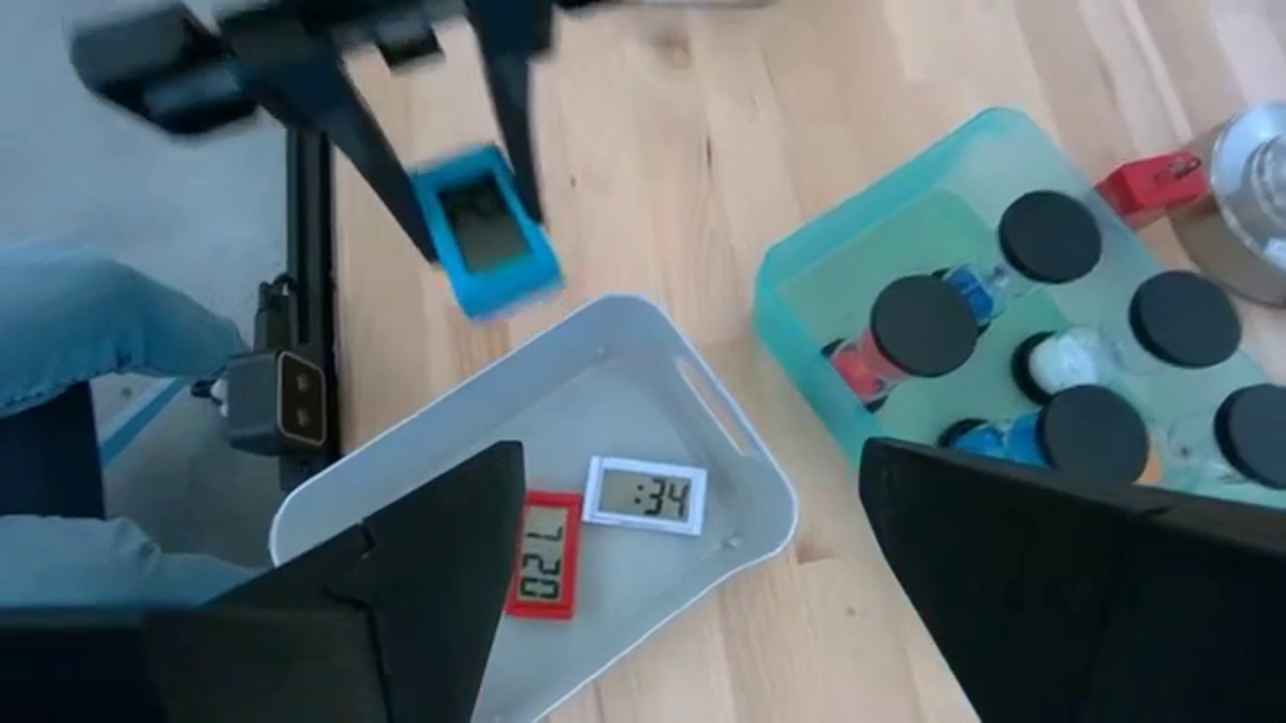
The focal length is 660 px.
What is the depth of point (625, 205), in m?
0.405
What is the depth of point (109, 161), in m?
1.245
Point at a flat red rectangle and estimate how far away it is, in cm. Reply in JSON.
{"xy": [539, 555], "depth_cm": 33.4}
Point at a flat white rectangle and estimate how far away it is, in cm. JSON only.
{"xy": [646, 495], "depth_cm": 34.4}
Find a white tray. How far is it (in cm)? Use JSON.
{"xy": [694, 412], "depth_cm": 33.9}
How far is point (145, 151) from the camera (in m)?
1.253
